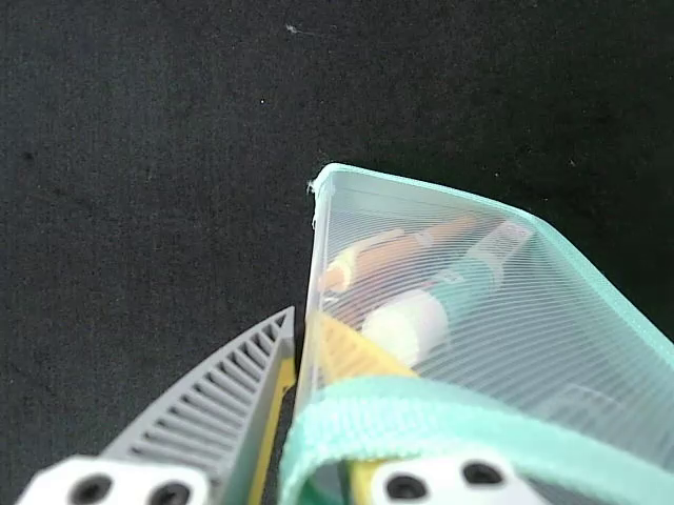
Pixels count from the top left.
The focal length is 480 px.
Next, the distance between the spot at pixel (189, 468) and the spot at pixel (100, 374). (Unit: cm) Leave out the unit. Answer: 21.0
At what distance from the camera does the spot at pixel (415, 162) appear (cm)? Leave out the unit. Answer: 25.2
How far does the camera sit from the spot at pixel (100, 374) (cm)? Leave out the unit. Answer: 26.1
What's the z-distance of the spot at pixel (26, 239) from the camera (cm)? Leave out the unit. Answer: 25.7
